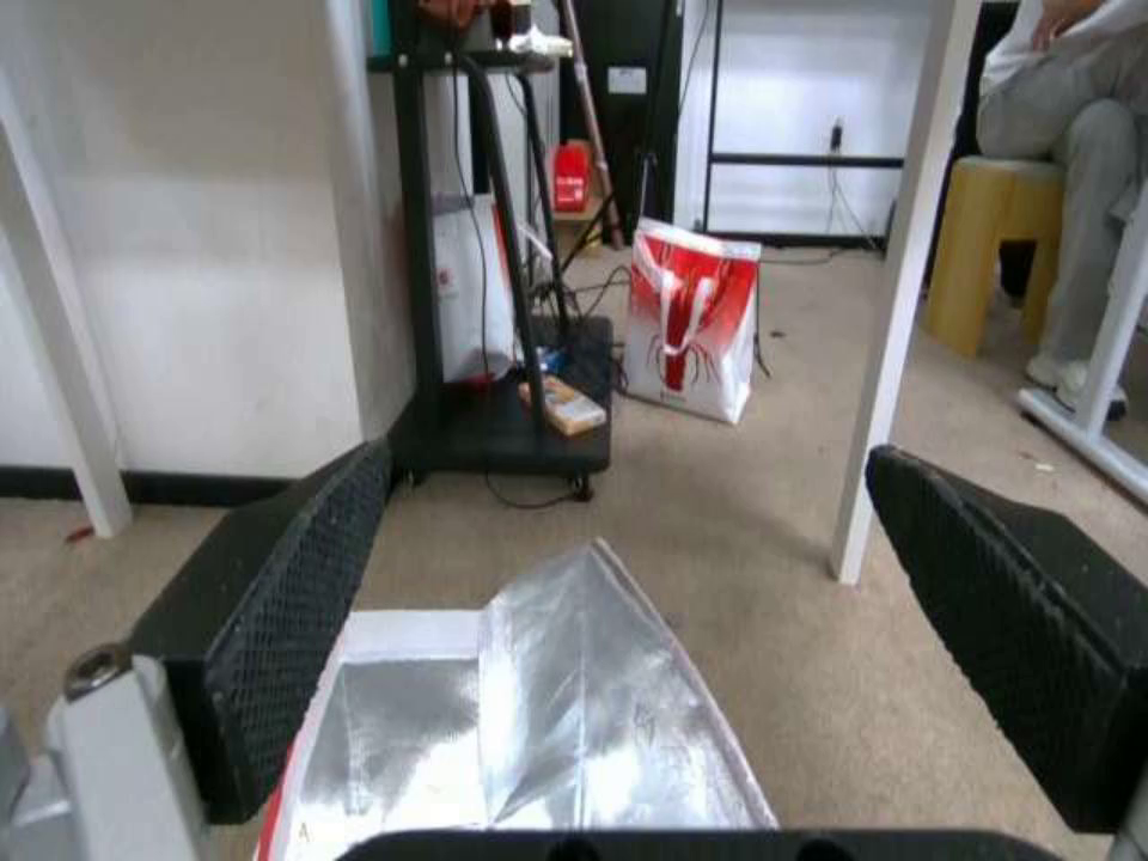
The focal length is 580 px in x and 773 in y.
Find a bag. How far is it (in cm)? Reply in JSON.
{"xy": [691, 333], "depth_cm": 126.7}
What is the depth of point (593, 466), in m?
1.03
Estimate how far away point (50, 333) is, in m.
0.85
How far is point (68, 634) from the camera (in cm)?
79.6
